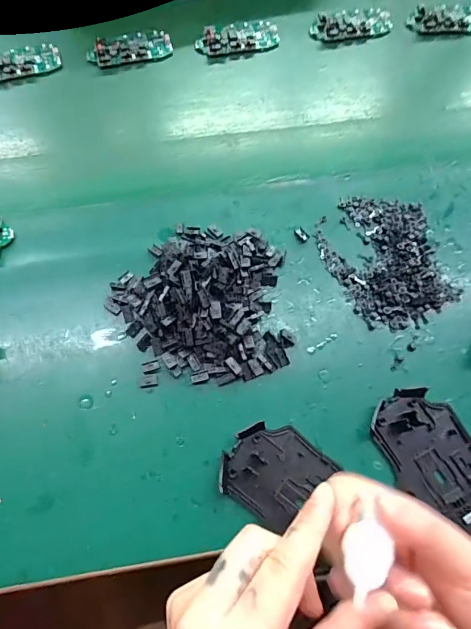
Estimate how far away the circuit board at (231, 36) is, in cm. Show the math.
Endpoints: (194, 44), (278, 34)
True span ≈ 10.0 cm
Span in pixels = √((278 - 194)² + (44 - 34)²) = 85 px
Focal length ≈ 400 px
Depth = focal length · true span / span in pixels = 400 · 10.0 / 85 = 47.1 cm
